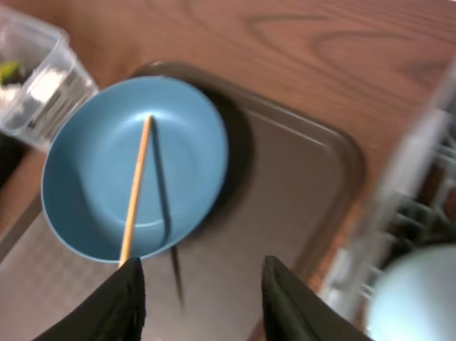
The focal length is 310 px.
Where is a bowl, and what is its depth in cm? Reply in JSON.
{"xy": [89, 164], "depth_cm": 36.6}
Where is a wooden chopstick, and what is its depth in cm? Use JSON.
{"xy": [136, 186], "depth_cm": 32.0}
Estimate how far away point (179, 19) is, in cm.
44.2
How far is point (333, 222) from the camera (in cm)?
27.9
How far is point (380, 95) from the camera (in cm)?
31.9
